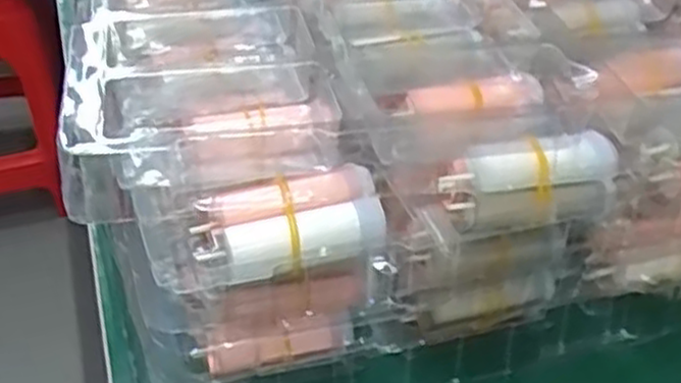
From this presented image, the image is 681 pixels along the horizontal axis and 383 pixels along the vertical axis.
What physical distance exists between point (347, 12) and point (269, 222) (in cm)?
16.0

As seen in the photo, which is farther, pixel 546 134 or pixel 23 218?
pixel 23 218

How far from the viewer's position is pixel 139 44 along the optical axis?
35.9 cm

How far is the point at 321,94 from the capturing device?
32.6 cm

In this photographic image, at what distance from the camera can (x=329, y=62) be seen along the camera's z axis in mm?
326

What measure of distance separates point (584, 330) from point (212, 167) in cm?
19.7

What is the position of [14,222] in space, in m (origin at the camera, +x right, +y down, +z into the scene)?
(-0.492, 0.047, 1.163)

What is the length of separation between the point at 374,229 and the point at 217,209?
0.191ft

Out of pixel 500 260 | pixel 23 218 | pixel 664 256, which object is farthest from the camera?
pixel 23 218

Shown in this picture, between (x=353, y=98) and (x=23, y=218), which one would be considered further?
(x=23, y=218)

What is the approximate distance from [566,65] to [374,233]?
0.363ft

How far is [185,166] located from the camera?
1.027ft

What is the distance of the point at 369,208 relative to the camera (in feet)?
0.962

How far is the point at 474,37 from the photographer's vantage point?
39.2 centimetres

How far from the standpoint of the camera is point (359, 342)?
0.326 m

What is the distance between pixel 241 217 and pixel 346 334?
0.246 ft

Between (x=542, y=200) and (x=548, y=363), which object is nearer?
(x=542, y=200)

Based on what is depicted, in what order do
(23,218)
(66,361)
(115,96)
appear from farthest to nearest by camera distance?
(23,218)
(66,361)
(115,96)

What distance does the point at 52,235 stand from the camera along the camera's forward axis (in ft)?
3.900

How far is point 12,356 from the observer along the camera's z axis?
104.5cm

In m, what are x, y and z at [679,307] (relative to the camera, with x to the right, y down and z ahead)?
(0.164, 0.056, 0.394)

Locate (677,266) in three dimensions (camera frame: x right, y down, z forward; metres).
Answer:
(0.163, 0.037, 0.393)

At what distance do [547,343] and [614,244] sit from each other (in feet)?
0.185
